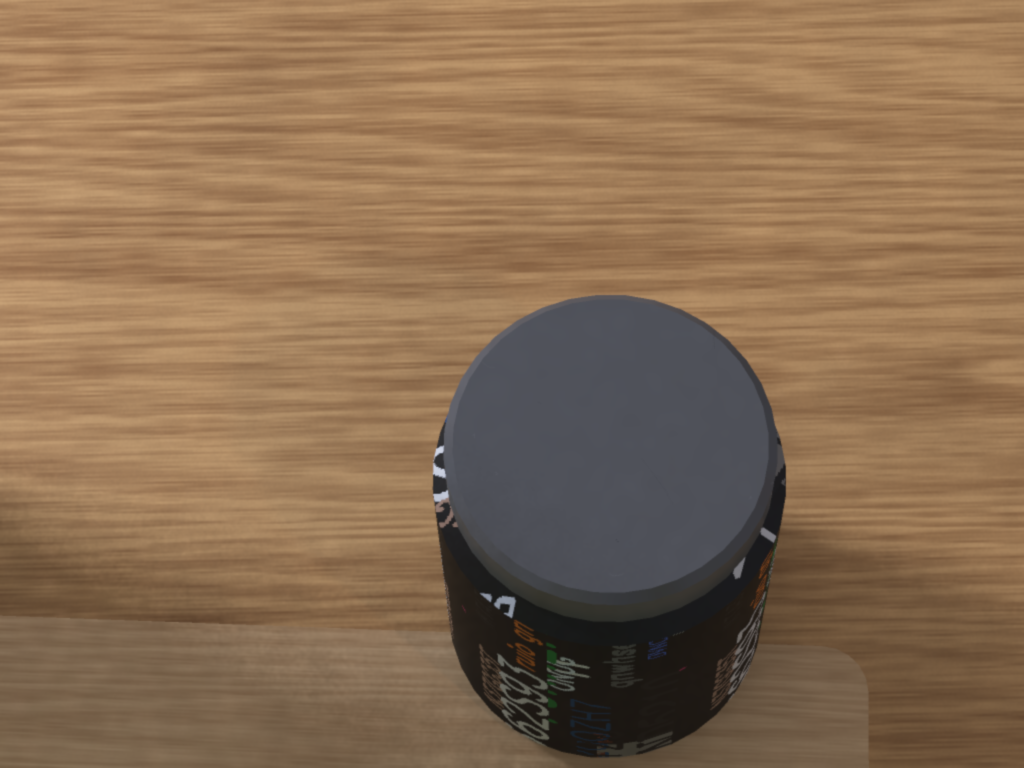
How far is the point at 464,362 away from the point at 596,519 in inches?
5.71

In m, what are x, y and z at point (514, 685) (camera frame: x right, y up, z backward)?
(0.001, -0.069, -0.653)

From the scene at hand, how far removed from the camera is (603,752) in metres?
0.681

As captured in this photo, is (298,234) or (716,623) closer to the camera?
(716,623)

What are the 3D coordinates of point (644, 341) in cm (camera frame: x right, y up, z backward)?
(2.8, 0.9, -61.1)

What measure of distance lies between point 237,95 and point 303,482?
11.3 centimetres

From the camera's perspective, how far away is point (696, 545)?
1.943 ft

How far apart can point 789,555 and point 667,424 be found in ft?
0.389

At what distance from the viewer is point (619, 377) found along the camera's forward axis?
607 mm

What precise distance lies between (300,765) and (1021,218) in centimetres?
23.4

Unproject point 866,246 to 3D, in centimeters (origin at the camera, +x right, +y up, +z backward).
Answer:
(9.2, 3.6, -74.4)

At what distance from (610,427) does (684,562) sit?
0.034 metres

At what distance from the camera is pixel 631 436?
0.602 metres

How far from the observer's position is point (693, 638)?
2.016 ft

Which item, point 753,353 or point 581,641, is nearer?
point 581,641

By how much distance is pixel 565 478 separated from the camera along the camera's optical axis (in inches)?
23.57

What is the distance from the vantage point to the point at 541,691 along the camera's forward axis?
2.120ft

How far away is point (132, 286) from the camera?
74.3 cm

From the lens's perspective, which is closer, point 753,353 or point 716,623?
point 716,623

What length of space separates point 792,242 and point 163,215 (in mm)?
164

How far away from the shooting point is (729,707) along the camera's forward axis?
69.6cm
